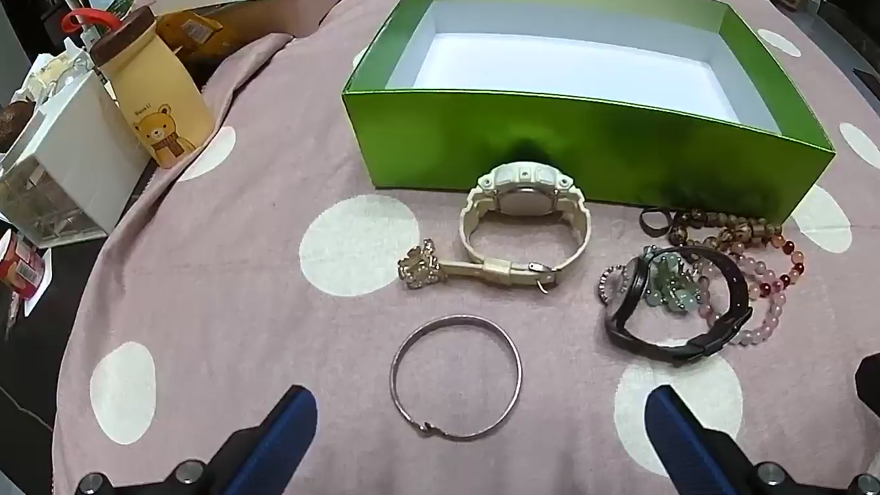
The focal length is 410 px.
Horizontal move in the image needed to bring the white watch @ column 521, row 203 to the black watch @ column 684, row 346: right.
In the frame, the black watch @ column 684, row 346 relative to the gold brooch @ column 420, row 266 is on the right.
The horizontal direction the black watch @ column 684, row 346 must move in the image to reach the yellow bear bottle @ column 156, row 98 is left.
The move from the green box @ column 578, row 148 to the white watch @ column 521, row 203 in camera left/right, up/down and forward/back is 0.029 metres left, 0.028 metres down and 0.012 metres forward.
For the white watch @ column 521, row 203 versus the yellow bear bottle @ column 156, row 98 in the camera frame, the vertical direction is down.
